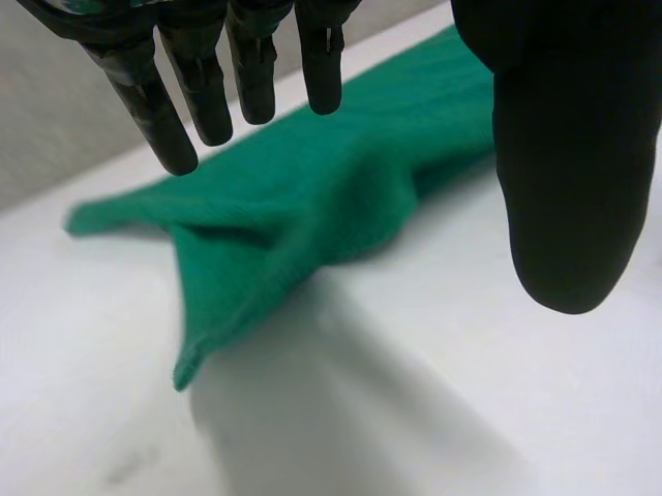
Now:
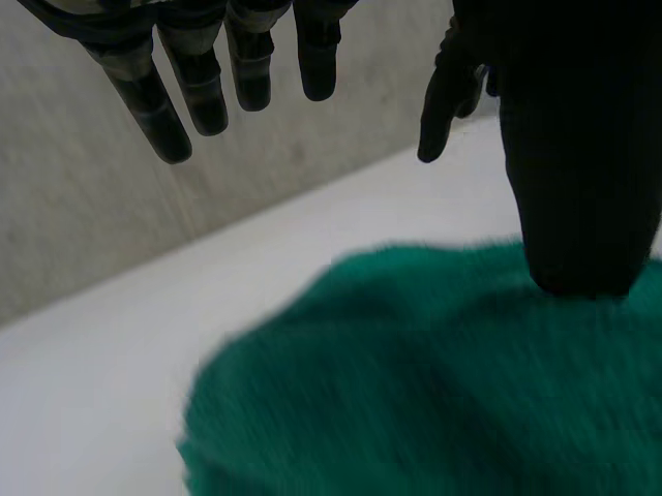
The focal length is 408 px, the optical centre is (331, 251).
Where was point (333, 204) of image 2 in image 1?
[373, 57]
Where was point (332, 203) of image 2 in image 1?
[372, 57]
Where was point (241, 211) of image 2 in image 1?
[286, 66]
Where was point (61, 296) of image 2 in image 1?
[144, 140]
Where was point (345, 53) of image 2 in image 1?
out of view
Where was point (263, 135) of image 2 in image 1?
out of view
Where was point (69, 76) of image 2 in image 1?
out of view
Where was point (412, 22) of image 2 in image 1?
out of view
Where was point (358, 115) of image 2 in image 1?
out of view
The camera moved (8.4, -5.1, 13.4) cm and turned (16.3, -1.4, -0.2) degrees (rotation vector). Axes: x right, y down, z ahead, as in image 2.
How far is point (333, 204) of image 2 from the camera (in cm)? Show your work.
Same point in image 1: (373, 57)
Lens distortion: small
Without the rotation = (373, 57) rotated by (-16.3, 1.4, 0.2) degrees = (380, 185)
Shift in x = 380 - 333 = 47 px
Pixels from centre = 380 - 331 = 49 px
Depth = (focal length × move right - pixels from centre × move ahead) / shift = (408 × 8.4 - 49 × 13.4) / 47 = (3427.2 - 656.6) / 47 = 2770.6 / 47 = 58.9 cm
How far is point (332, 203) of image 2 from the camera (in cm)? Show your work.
Same point in image 1: (372, 57)
Lens distortion: small
Without the rotation = (372, 57) rotated by (-16.3, 1.4, 0.2) degrees = (379, 185)
Shift in x = 379 - 332 = 47 px
Pixels from centre = 379 - 331 = 48 px
Depth = (focal length × move right - pixels from centre × move ahead) / shift = (408 × 8.4 - 48 × 13.4) / 47 = (3427.2 - 643.2) / 47 = 2784 / 47 = 59.2 cm
